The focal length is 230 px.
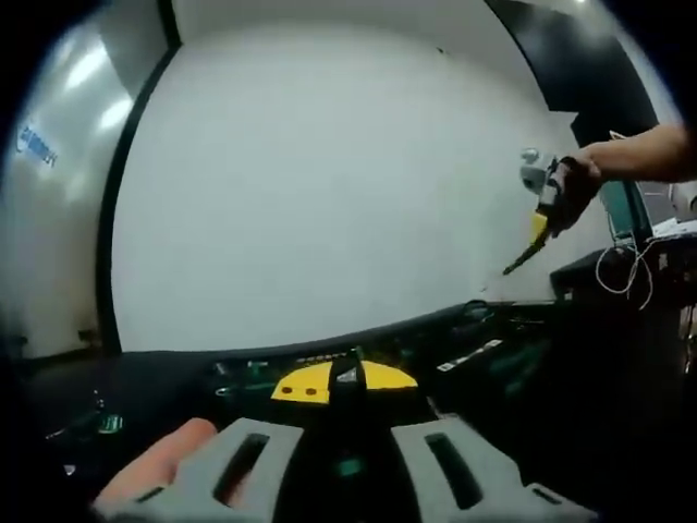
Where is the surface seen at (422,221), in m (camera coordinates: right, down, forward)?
(0.227, -0.127, 0.730)

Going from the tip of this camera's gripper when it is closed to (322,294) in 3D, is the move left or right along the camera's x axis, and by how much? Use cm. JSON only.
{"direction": "left", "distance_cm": 8.0}

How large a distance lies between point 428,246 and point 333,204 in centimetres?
33.2

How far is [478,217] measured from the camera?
80.4 cm

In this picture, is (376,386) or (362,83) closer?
(376,386)

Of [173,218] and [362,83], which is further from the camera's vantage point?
[362,83]

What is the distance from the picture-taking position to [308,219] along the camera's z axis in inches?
25.03

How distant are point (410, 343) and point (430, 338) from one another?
0.037 metres

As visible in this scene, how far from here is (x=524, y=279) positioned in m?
0.841

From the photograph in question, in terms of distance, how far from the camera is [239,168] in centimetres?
59.9

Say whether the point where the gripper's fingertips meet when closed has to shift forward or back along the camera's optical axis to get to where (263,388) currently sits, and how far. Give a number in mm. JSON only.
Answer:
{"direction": "forward", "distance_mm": 87}

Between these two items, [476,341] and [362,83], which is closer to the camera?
[476,341]

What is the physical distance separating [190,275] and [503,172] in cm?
134.4

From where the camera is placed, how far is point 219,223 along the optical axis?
0.567m

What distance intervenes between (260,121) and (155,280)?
0.612 metres

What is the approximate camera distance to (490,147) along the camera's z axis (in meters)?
0.906

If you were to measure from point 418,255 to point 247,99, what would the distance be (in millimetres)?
831

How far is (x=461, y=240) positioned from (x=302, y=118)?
0.708 metres

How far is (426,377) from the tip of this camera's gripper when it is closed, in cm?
12.9

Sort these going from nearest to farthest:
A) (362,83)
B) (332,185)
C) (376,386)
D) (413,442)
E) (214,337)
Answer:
(413,442), (376,386), (214,337), (332,185), (362,83)

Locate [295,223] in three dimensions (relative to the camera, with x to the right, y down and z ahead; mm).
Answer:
(-161, -102, 625)

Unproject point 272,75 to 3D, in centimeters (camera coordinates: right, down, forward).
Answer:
(-32.5, -74.5, 66.6)

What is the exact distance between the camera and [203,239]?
54.9cm

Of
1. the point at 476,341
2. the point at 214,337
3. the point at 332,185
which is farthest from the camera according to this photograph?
the point at 332,185

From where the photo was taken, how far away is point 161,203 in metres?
0.518

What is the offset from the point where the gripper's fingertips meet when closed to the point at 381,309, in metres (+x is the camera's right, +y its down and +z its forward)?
(0.085, 0.094, 0.531)

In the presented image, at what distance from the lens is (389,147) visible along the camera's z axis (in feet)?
2.425
